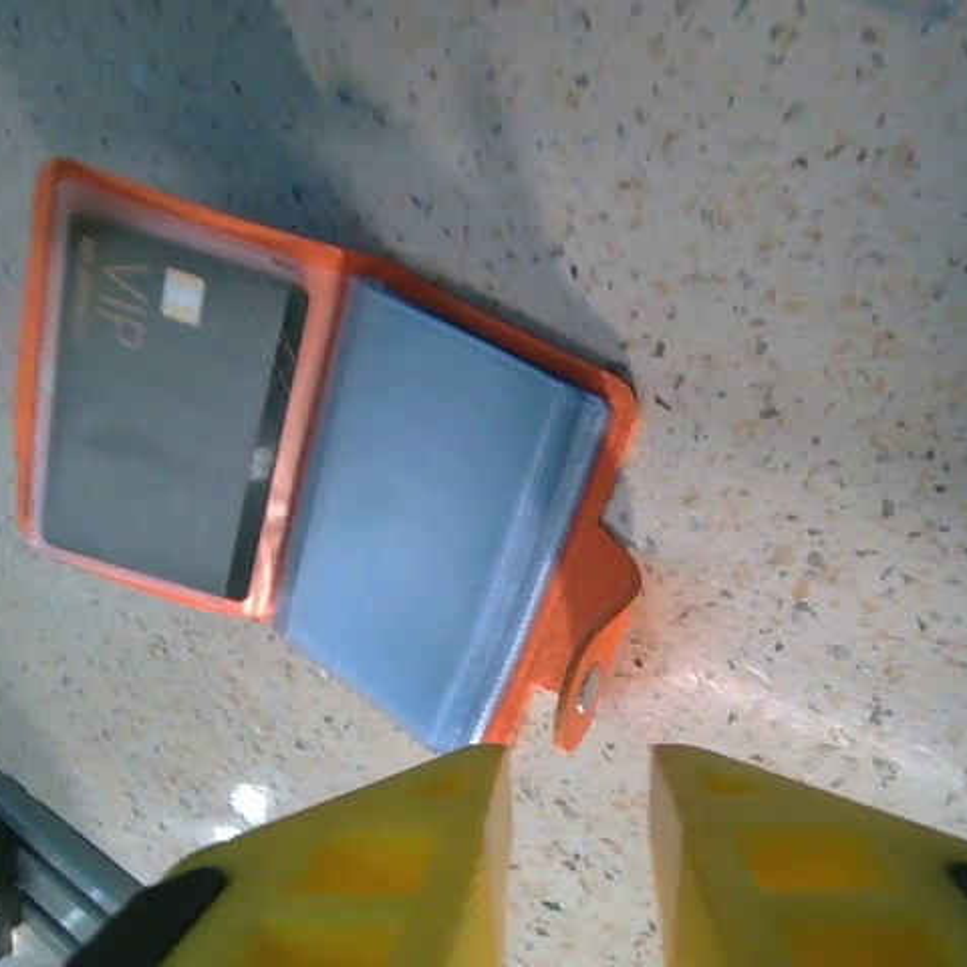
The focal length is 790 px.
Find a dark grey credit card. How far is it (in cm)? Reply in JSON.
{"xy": [178, 337], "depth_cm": 18.0}
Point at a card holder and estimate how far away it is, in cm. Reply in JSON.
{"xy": [272, 432], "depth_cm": 18.4}
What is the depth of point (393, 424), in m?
0.17
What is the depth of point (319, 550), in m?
0.19
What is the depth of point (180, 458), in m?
0.19
